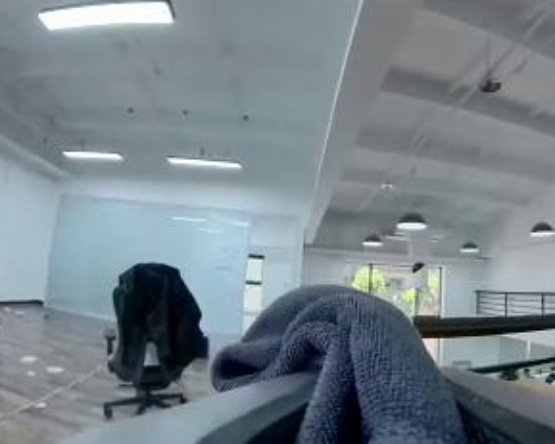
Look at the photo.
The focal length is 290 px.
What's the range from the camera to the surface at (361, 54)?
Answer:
Close to 1.18 m.
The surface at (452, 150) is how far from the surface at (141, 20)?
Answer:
About 4.83 m apart.
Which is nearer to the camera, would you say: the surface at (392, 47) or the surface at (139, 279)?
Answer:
The surface at (392, 47) is in front.
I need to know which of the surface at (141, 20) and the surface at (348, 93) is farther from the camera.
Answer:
It would be the surface at (141, 20).
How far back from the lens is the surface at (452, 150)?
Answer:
Roughly 4.42 m from the viewpoint.
